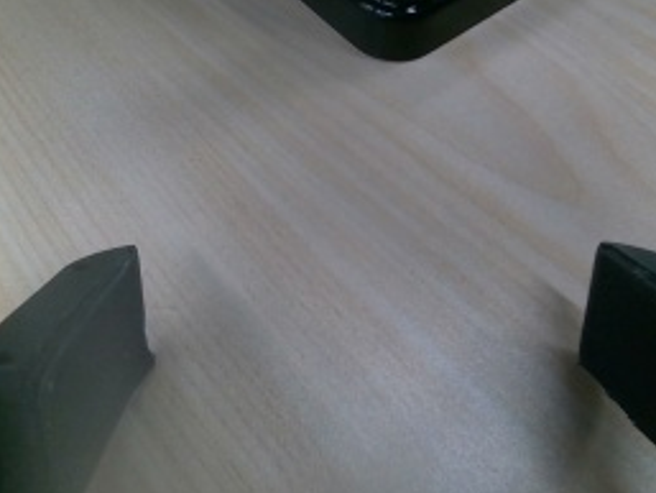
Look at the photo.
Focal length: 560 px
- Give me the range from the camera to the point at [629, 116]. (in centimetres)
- Roughly 12.9 centimetres.
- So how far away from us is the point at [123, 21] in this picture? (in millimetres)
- It's roughly 144 millimetres from the lens.
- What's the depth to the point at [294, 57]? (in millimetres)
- I'd say 138 millimetres.
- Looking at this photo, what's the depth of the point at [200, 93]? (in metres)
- It's about 0.132 metres away.
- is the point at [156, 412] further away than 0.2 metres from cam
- nope
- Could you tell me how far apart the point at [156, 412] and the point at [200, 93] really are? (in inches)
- Approximately 2.9 inches.
